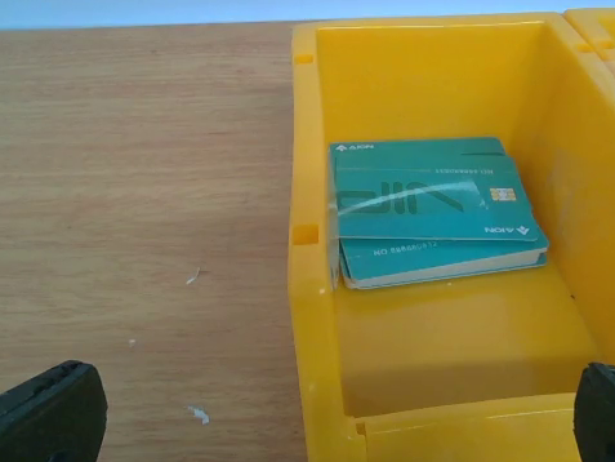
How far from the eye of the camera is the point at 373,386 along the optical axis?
0.18 m

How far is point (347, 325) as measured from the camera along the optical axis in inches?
7.84

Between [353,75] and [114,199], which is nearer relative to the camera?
[353,75]

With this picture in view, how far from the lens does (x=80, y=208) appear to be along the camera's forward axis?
256mm

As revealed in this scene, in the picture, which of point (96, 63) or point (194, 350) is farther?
point (96, 63)

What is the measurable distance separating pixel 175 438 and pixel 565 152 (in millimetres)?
182

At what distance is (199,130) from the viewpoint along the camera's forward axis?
0.29 metres

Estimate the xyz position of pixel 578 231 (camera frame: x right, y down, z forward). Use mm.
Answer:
(107, 0, 192)

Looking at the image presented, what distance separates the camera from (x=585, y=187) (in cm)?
18.5

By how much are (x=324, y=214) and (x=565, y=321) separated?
0.12 metres

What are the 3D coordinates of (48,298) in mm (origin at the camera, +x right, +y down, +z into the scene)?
(-109, 28, 220)

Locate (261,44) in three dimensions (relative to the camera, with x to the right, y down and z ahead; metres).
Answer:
(-0.034, -0.136, 0.365)

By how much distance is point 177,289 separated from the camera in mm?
219

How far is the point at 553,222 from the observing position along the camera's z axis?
212 millimetres

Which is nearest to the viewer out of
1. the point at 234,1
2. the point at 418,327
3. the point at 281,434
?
the point at 281,434

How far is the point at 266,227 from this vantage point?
0.24 meters

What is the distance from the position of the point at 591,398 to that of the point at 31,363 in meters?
0.19

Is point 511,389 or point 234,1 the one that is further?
point 234,1

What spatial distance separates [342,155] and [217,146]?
0.08 m

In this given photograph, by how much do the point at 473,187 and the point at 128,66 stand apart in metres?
0.25

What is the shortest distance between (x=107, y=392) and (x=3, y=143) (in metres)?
0.18

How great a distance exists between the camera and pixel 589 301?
0.616ft

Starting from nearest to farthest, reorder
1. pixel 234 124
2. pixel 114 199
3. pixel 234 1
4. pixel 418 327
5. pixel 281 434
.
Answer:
pixel 281 434 → pixel 418 327 → pixel 114 199 → pixel 234 124 → pixel 234 1
